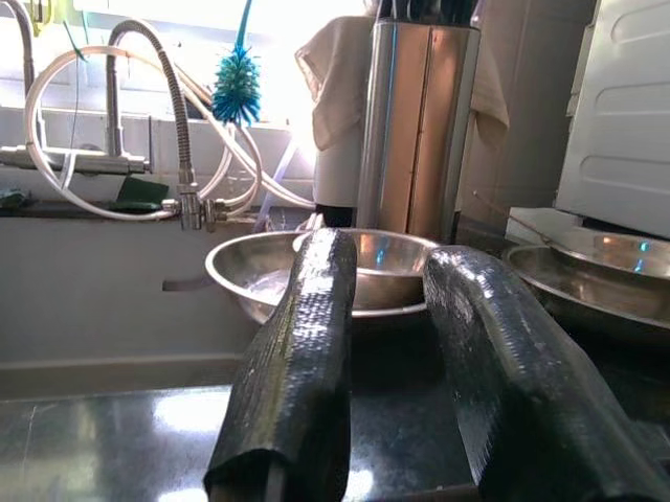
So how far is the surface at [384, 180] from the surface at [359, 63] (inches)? It's about 6.6 inches.
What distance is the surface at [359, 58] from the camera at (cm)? Roughly 52.2 centimetres.
